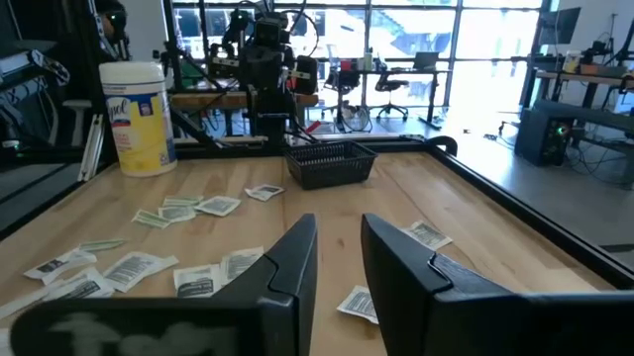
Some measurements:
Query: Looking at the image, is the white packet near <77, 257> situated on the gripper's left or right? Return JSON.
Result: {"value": "left"}
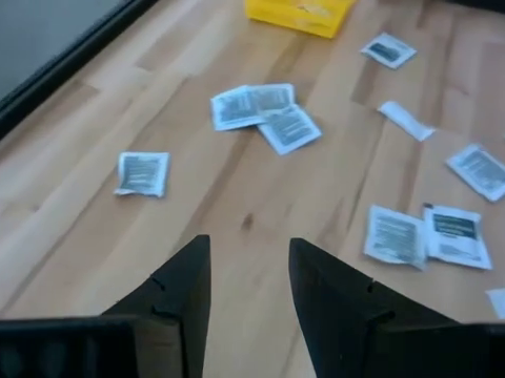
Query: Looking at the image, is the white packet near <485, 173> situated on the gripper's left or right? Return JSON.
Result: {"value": "right"}
